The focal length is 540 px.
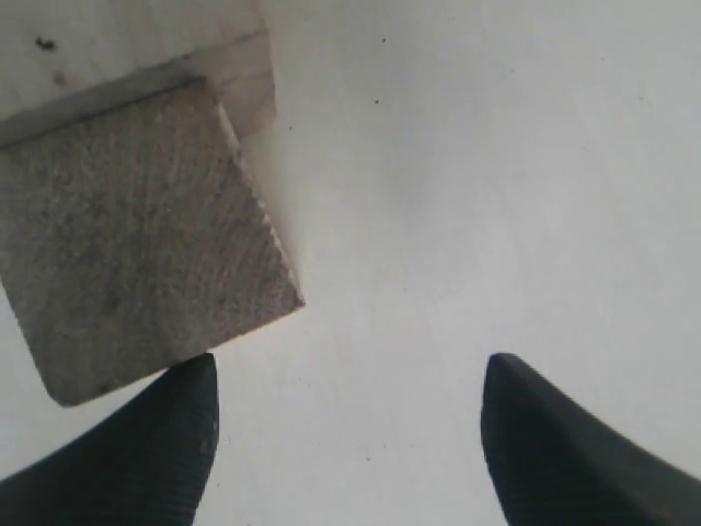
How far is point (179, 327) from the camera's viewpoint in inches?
3.78

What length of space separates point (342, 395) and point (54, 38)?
0.365 feet

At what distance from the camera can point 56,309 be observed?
0.308 ft

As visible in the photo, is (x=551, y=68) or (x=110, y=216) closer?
(x=110, y=216)

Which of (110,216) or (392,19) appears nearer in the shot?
(110,216)

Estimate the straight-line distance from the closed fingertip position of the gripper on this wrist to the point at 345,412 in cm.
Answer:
3.8

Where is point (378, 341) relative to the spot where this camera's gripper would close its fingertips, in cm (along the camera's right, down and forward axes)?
(0.9, -0.3, 3.6)

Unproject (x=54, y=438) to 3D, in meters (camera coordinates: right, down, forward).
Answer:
(-0.080, 0.053, 0.148)

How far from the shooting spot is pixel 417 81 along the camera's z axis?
0.161 metres

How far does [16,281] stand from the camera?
0.093m

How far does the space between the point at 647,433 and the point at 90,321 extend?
15.6 centimetres

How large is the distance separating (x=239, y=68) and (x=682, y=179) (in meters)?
0.138

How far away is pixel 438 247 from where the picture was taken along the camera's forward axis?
0.159m

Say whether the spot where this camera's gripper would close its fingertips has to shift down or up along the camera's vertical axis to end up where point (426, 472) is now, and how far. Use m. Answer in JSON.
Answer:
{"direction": "down", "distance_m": 0.034}

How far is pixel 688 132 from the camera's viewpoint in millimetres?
167

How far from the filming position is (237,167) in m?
0.098

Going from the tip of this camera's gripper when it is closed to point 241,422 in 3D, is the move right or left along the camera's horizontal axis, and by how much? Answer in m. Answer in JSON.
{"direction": "left", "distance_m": 0.030}

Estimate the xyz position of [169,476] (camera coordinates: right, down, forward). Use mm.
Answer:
(-30, 39, 91)

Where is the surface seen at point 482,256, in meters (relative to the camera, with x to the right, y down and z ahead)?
(0.040, 0.004, 0.160)

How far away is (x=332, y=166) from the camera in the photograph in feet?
0.517

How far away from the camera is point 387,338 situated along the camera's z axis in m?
0.157

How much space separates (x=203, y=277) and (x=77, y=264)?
2.1cm

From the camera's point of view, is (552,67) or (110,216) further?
(552,67)

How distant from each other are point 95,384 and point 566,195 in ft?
0.442

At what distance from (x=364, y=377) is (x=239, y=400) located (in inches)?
1.41
